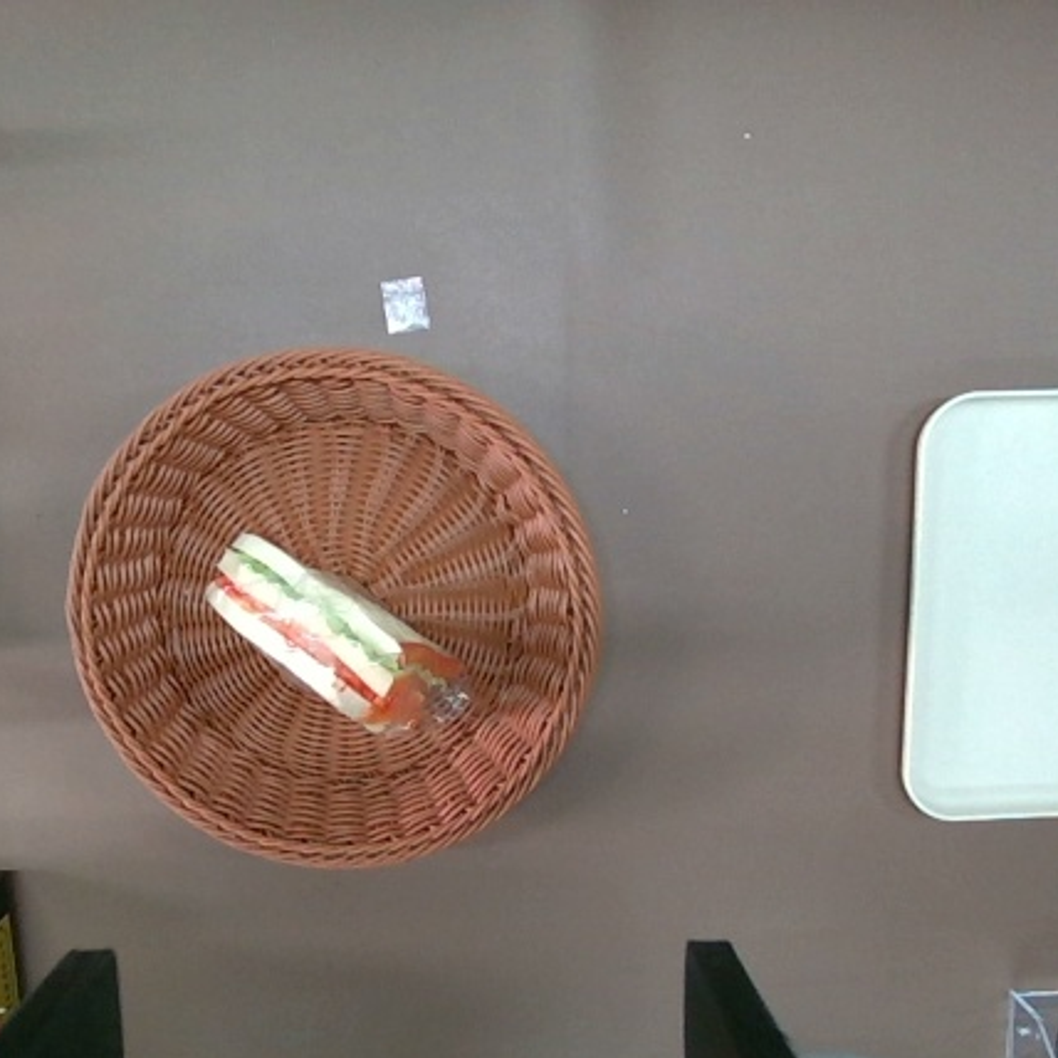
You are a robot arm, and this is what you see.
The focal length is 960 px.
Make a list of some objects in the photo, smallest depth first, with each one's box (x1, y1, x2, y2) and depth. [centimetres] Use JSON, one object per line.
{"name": "wrapped sandwich", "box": [205, 534, 470, 732], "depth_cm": 48.8}
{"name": "brown wicker basket", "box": [69, 349, 601, 868], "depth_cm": 55.7}

